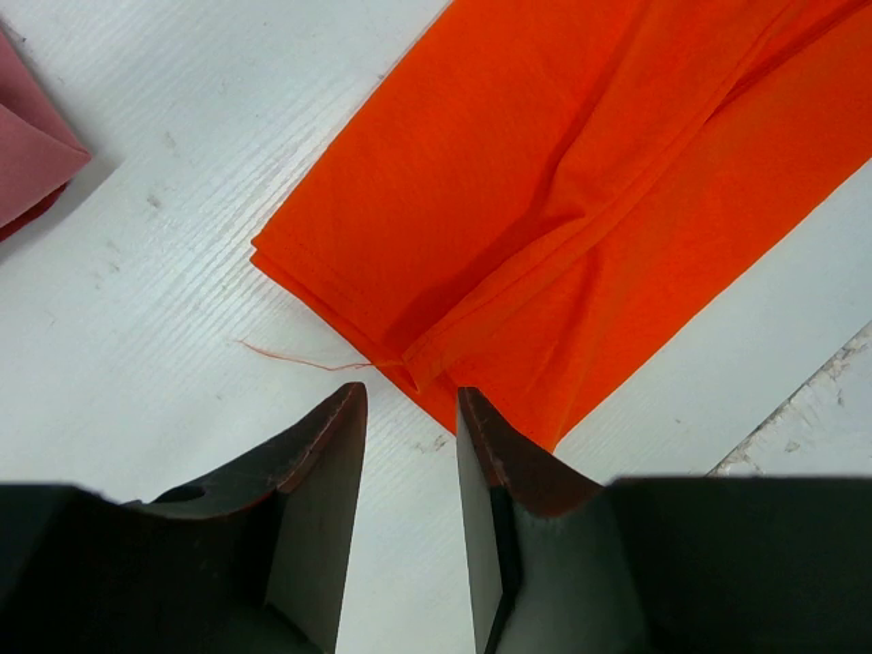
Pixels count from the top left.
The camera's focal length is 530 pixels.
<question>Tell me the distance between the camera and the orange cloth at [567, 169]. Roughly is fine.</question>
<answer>26 centimeters</answer>
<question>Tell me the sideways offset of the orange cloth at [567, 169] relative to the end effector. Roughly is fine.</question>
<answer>7 centimeters to the right</answer>
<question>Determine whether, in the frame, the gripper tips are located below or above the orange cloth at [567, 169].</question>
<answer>below</answer>
